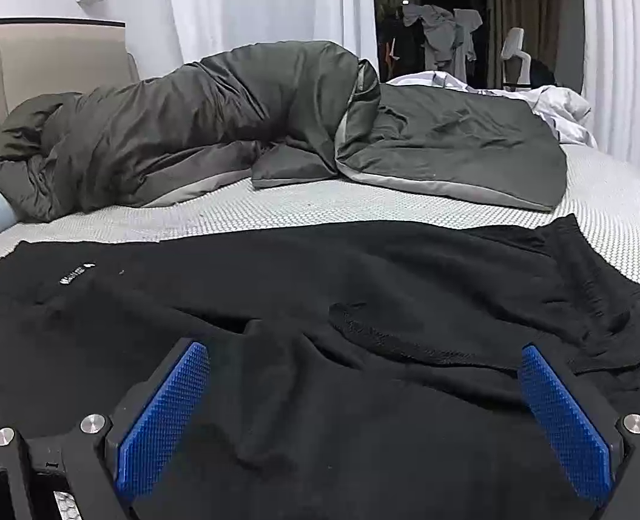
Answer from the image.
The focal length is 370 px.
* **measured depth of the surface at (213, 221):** 67 cm
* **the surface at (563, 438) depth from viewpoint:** 7 cm
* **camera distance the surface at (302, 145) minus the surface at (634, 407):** 74 cm
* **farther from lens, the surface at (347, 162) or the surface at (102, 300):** The surface at (347, 162)
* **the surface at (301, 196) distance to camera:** 74 cm
